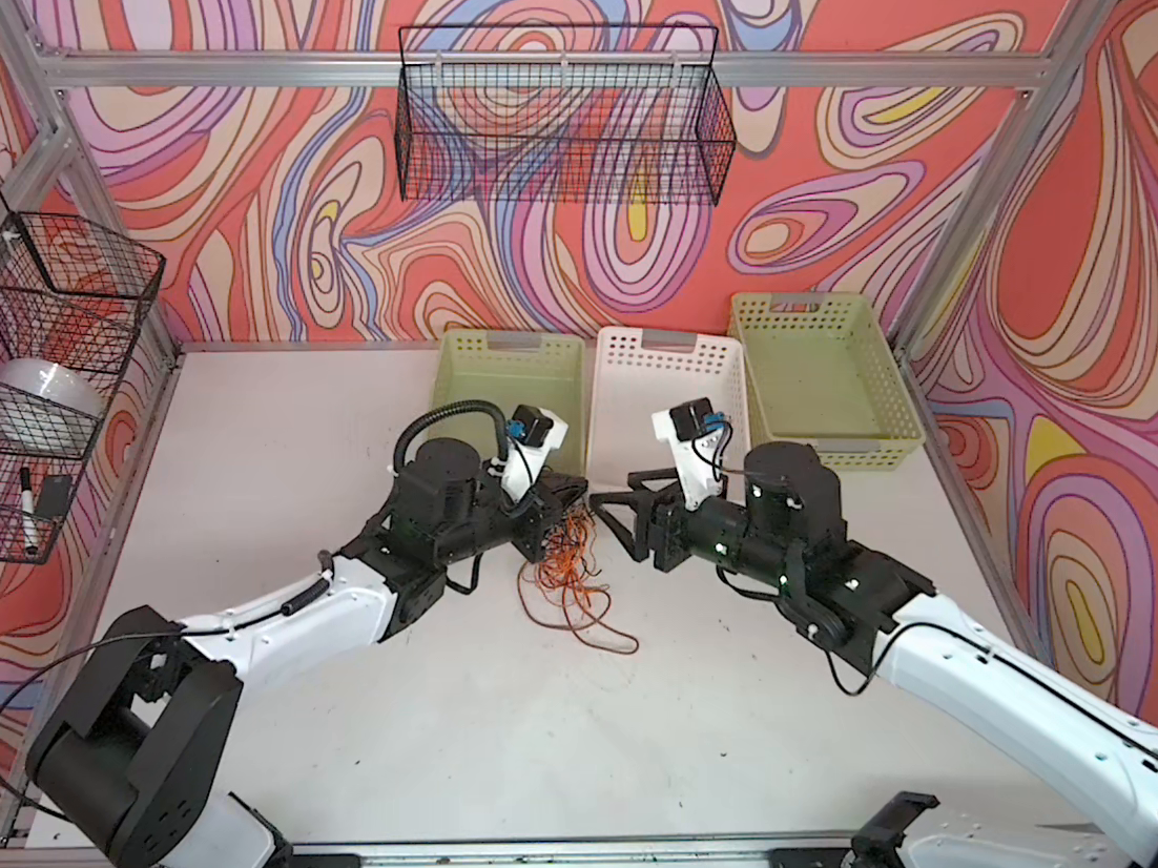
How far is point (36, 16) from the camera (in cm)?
88.0
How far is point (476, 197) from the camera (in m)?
1.088
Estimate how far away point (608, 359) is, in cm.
119.0
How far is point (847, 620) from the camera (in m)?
0.563
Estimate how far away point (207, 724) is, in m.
0.439
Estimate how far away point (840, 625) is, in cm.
56.7
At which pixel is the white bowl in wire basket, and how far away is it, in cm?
(47, 380), 74.9 cm
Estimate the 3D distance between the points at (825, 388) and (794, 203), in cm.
29.2
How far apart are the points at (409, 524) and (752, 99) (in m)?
0.727
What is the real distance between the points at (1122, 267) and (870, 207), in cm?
34.2
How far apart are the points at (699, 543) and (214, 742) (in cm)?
41.5
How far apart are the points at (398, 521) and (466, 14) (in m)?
0.618
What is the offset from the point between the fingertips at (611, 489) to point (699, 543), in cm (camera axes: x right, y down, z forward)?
6.4, 3.9, -9.4
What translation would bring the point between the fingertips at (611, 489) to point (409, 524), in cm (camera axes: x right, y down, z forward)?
-18.9, 2.2, -10.2
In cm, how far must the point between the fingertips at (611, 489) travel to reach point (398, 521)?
22.2
